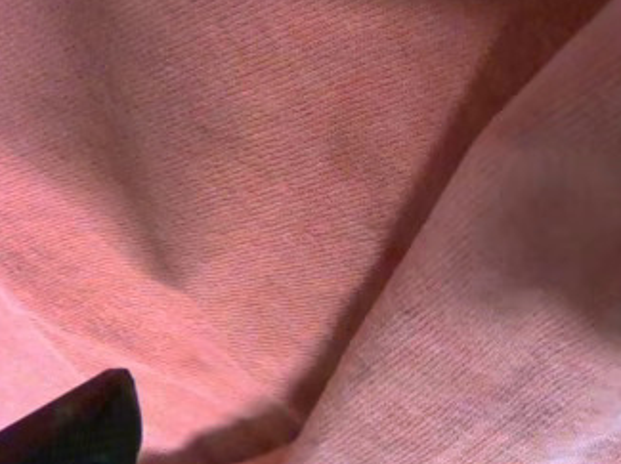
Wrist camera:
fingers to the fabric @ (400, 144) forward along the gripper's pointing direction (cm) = 1
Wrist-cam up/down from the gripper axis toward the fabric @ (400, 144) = up
